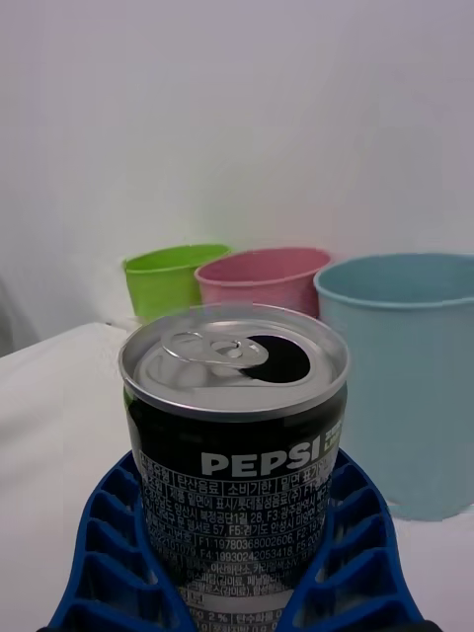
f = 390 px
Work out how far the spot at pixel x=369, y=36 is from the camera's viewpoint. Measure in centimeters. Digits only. 39.2
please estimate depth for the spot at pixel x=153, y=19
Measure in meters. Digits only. 0.550
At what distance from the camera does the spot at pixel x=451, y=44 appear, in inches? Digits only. 13.9
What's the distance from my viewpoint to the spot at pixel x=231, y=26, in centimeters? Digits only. 48.2
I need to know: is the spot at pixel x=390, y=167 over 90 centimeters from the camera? No
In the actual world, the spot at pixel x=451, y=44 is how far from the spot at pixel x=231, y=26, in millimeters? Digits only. 267
